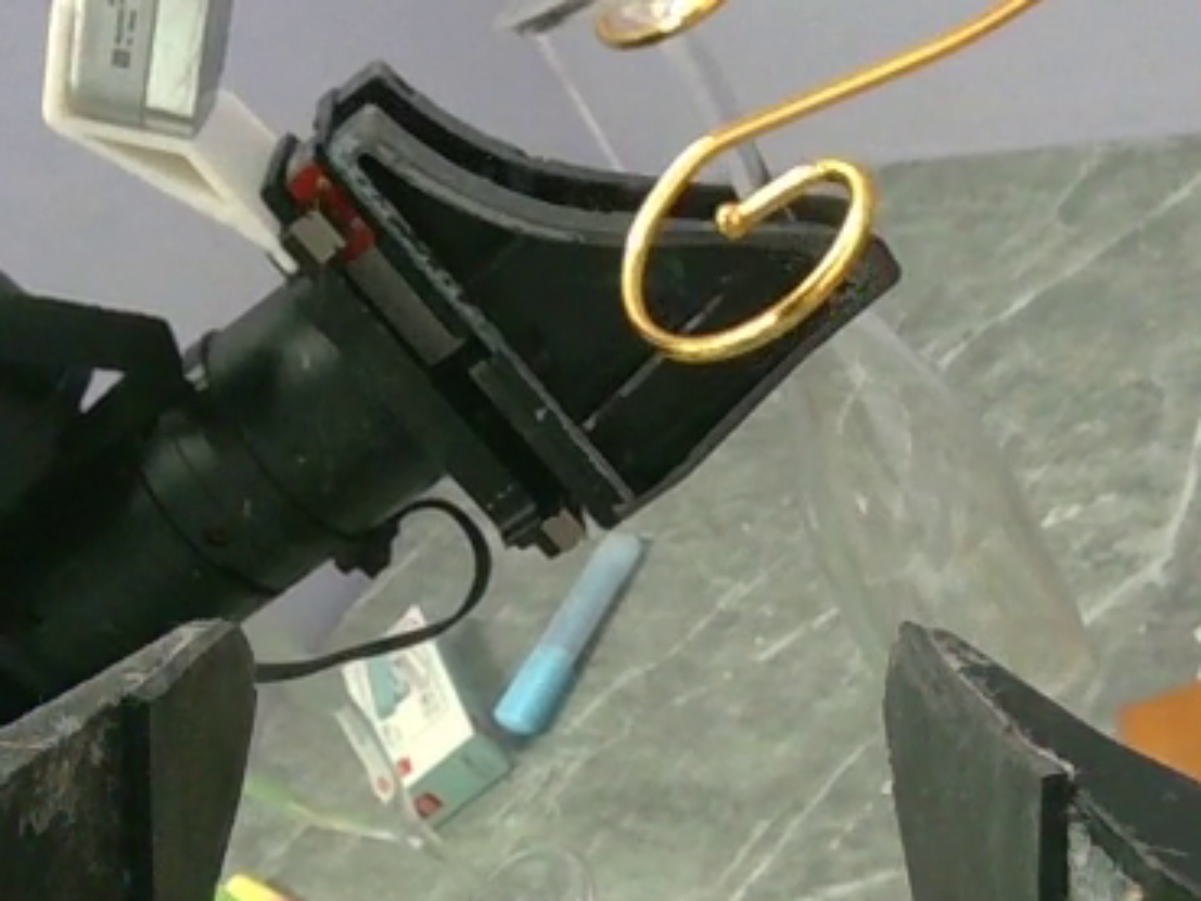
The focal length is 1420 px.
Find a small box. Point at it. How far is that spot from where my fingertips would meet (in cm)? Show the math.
Where the fingertips would meet: pixel (566, 665), depth ≈ 14.9 cm
Small box: pixel (418, 730), depth ≈ 68.8 cm
Forward = object depth - fingertip depth = 68.8 - 14.9 = 53.9 cm
Right of the fingertips ≈ -9.3 cm
Down from the fingertips ≈ 9.9 cm
Straight-line distance = √(forward² + right² + down²) = √(53.9² + (-9.3)² + 9.9²) = 55.6 cm
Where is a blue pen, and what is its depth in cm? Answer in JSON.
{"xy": [541, 681], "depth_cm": 68.7}
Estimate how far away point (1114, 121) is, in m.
0.735
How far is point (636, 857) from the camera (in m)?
0.603
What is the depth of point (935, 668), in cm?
12.7
